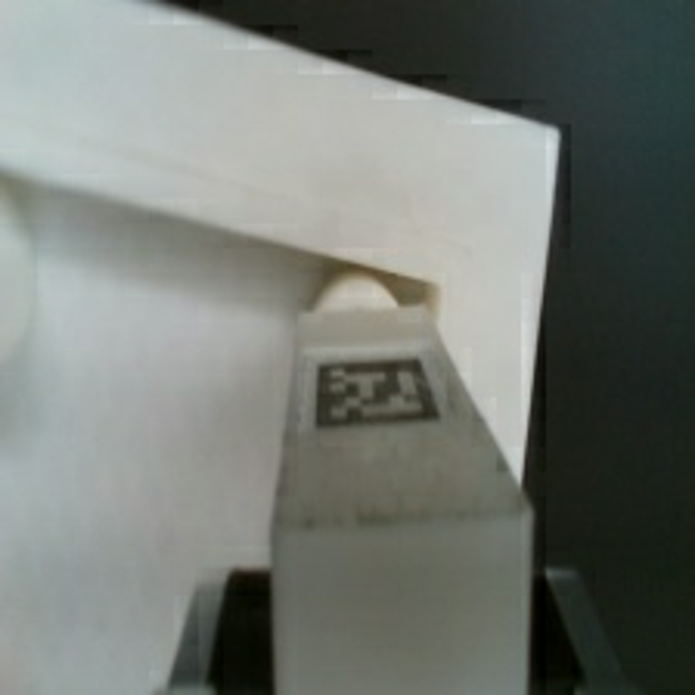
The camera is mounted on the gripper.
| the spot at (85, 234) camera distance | 144 mm |
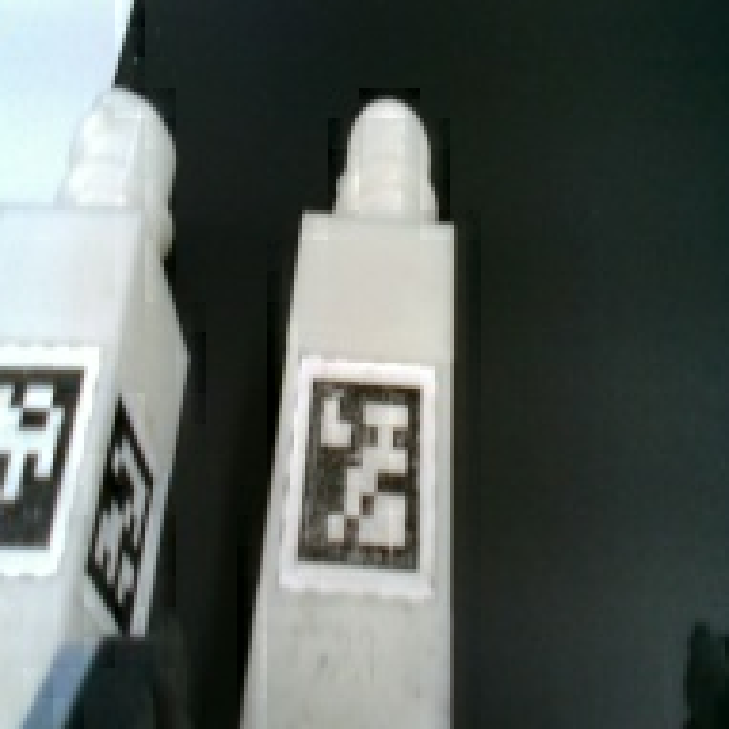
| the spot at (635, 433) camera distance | 133 mm |
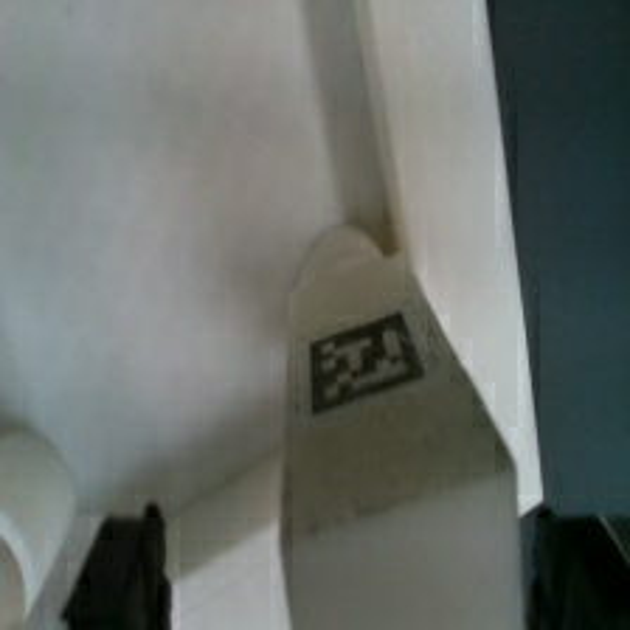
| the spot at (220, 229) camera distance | 138 mm |
